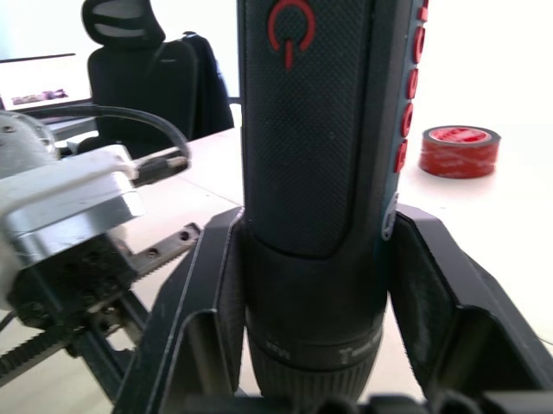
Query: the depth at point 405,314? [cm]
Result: 7.3 cm
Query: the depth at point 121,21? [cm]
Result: 98.6 cm
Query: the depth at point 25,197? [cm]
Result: 10.0 cm
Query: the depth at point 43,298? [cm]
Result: 13.5 cm
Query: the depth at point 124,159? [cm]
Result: 12.5 cm
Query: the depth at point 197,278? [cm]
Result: 6.4 cm
